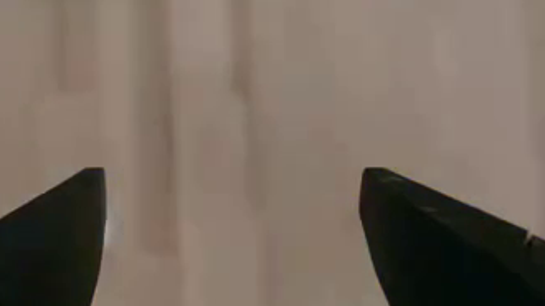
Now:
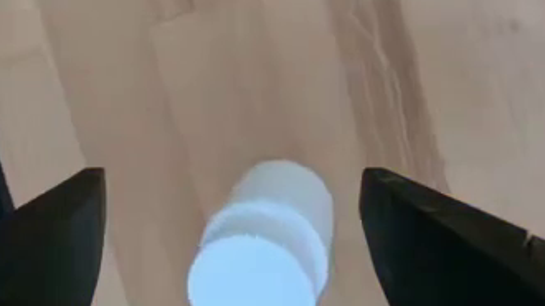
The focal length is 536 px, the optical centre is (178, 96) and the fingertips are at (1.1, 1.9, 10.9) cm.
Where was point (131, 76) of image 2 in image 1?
[17, 126]
